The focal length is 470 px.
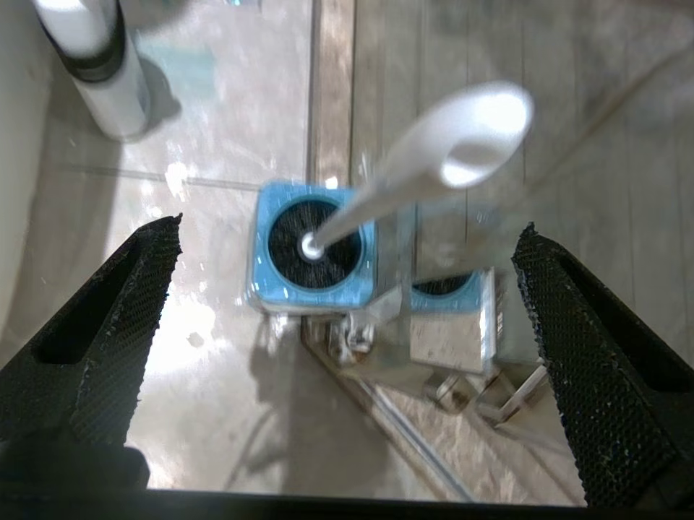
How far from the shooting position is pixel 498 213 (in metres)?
0.622

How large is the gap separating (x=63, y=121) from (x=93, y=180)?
7.6 centimetres

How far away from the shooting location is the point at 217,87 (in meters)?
0.559

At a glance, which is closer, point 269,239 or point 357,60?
point 269,239

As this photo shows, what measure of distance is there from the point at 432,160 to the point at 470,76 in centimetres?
56.2

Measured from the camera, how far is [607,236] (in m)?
0.668

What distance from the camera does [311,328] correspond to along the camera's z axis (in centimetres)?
52.2

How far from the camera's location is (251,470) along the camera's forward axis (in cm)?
51.6

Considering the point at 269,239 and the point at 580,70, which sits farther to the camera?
the point at 580,70

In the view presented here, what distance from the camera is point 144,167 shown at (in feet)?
1.699

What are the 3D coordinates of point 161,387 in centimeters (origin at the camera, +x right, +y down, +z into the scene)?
(-20.5, 14.1, 49.5)

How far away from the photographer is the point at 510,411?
0.219m

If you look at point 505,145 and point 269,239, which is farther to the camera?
point 269,239

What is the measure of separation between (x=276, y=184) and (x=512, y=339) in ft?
0.764

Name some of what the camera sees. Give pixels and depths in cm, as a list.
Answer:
- toilet brush (416, 173): 15.1 cm

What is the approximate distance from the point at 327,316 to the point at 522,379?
0.309 metres

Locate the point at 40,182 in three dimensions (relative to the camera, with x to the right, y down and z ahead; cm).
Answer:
(-33.9, -8.6, 48.2)

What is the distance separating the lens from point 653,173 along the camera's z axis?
2.332ft
